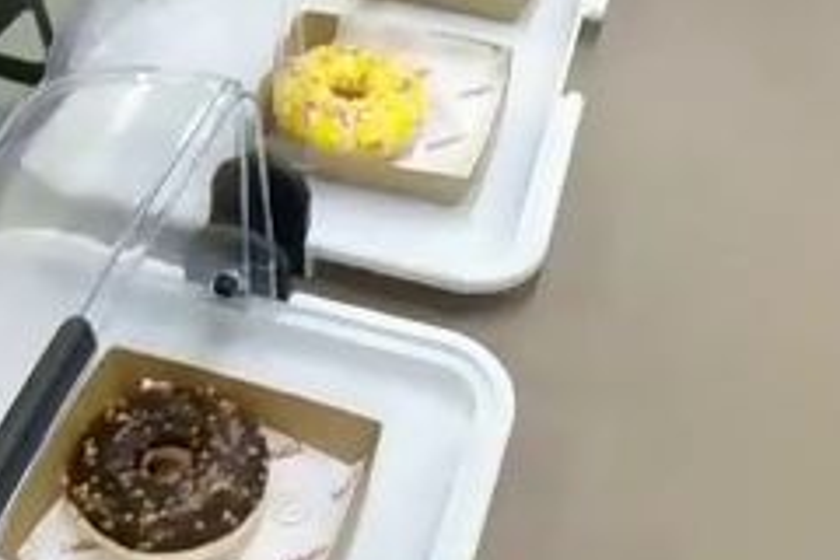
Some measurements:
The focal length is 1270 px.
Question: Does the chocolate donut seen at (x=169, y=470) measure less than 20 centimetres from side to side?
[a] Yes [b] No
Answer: a

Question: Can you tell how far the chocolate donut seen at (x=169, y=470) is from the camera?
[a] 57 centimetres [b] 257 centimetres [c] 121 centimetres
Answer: a

